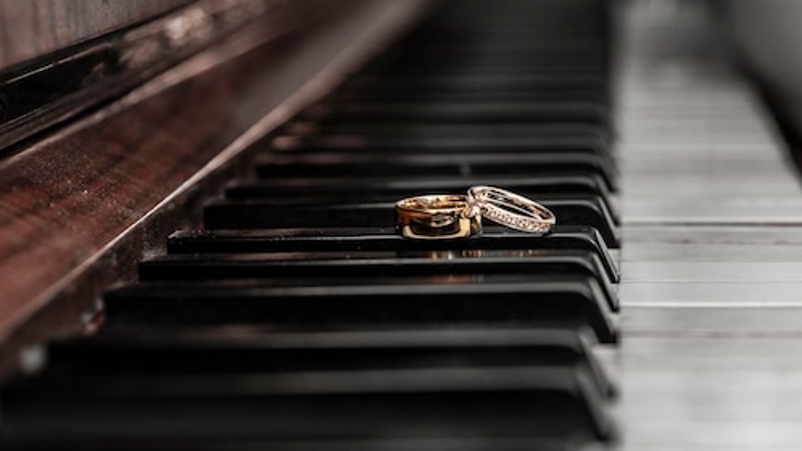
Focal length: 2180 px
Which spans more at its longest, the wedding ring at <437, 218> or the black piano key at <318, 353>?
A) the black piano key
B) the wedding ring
A
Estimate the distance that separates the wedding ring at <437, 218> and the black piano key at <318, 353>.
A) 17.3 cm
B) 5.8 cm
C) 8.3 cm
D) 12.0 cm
C
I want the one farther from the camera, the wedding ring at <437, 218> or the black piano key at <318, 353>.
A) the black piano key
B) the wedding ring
B
